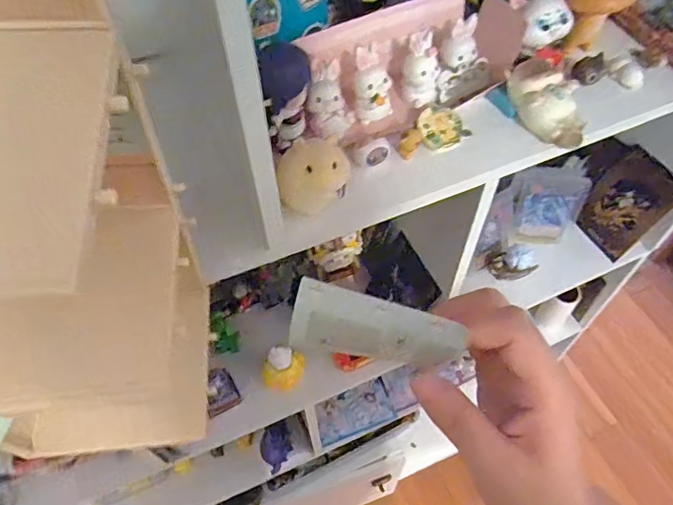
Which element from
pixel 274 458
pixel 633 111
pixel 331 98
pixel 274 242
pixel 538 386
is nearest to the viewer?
pixel 538 386

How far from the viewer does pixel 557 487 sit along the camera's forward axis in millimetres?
224

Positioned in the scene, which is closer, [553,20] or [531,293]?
[553,20]

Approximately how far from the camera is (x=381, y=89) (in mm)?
366

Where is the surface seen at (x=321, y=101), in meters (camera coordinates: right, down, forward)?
(-0.011, -0.109, 0.361)

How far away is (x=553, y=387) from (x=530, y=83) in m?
0.236

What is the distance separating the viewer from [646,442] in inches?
61.39

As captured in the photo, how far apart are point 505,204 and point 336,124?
1.159 feet

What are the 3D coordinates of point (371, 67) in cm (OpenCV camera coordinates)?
(2.5, -13.3, 35.9)

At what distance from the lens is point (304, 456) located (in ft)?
2.395

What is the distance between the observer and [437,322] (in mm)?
207

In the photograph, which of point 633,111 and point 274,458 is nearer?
point 633,111

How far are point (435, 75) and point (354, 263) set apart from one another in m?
0.302

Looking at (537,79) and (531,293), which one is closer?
(537,79)

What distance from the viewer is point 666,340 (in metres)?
1.735

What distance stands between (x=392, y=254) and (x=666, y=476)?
1481 mm

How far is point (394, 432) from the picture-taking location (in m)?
1.016

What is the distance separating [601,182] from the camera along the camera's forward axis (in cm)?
66.2

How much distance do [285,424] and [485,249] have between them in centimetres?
37.4

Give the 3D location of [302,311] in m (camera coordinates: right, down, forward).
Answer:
(-0.015, 0.026, 0.217)

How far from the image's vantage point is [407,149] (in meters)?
0.353

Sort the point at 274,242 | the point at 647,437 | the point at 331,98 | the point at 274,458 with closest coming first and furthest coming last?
the point at 274,242 < the point at 331,98 < the point at 274,458 < the point at 647,437

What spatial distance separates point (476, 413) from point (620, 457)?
5.429ft
